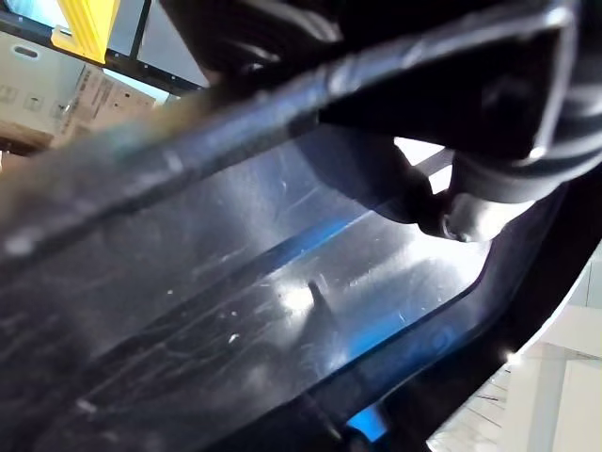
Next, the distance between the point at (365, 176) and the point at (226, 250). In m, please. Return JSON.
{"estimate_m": 0.053}
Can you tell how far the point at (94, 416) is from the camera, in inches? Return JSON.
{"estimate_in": 4.1}
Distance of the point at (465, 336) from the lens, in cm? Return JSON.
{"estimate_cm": 15.4}
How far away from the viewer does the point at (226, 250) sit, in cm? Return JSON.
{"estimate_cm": 9.4}
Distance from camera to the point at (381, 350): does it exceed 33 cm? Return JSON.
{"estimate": false}
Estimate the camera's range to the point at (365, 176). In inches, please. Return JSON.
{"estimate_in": 4.0}
